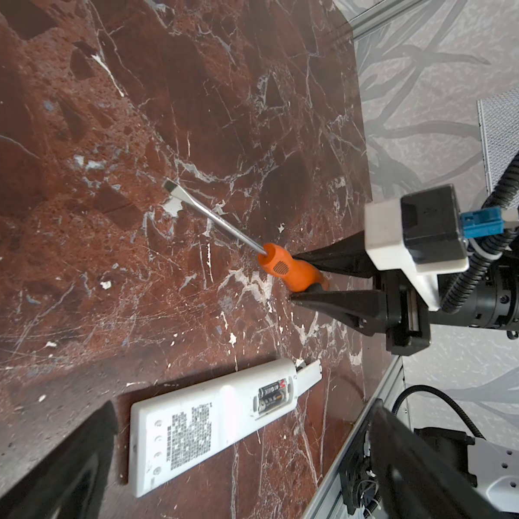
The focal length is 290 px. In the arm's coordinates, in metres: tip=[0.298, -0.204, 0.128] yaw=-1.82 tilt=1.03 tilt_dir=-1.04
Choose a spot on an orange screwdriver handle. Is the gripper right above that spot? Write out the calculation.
Orange screwdriver handle: at (290, 269)
Spot straight below the gripper: (81, 378)
Error right in the image ≈ 0.129 m
Error up in the image ≈ 0.067 m
Image right, in the arm's axes = (cos(yaw), sin(yaw)) = (cos(-1.82), sin(-1.82)) = (-0.247, -0.969)
Image up, in the arm's axes = (-sin(yaw), cos(yaw)) = (0.969, -0.247)
Move = error right × image right + error up × image up = 0.129 × (-0.247, -0.969) + 0.067 × (0.969, -0.247) = (0.033, -0.142) m
New position = tip + move = (0.298, -0.204) + (0.033, -0.142) = (0.331, -0.346) m
Length of the move = √(0.033² + (-0.142)²) = 0.146 m
Lined up (within 0.02 m)? 0.146 ≥ 0.02, so no
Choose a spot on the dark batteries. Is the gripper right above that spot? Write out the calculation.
Dark batteries: at (272, 395)
Spot straight below the gripper: (81, 378)
Error right in the image ≈ 0.169 m
Error up in the image ≈ -0.037 m
Image right, in the arm's axes = (cos(yaw), sin(yaw)) = (cos(-1.82), sin(-1.82)) = (-0.247, -0.969)
Image up, in the arm's axes = (-sin(yaw), cos(yaw)) = (0.969, -0.247)
Move = error right × image right + error up × image up = 0.169 × (-0.247, -0.969) + (-0.037) × (0.969, -0.247) = (-0.078, -0.155) m
New position = tip + move = (0.298, -0.204) + (-0.078, -0.155) = (0.220, -0.359) m
Length of the move = √((-0.078)² + (-0.155)²) = 0.174 m
Lined up (within 0.02 m)? 0.174 ≥ 0.02, so no
